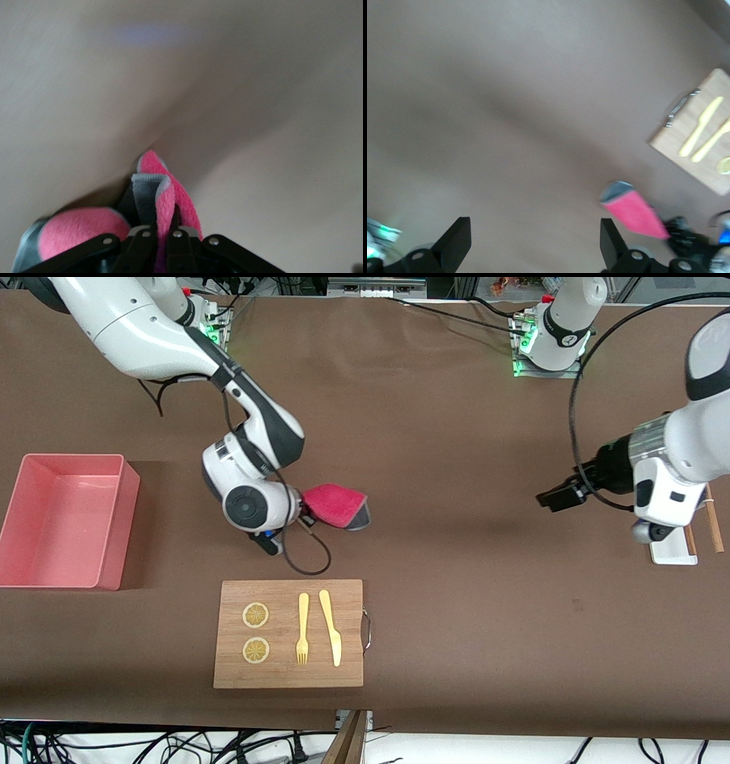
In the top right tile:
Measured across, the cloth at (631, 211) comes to 98mm.
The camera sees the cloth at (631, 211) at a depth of 629mm.
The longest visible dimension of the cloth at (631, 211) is 224mm.
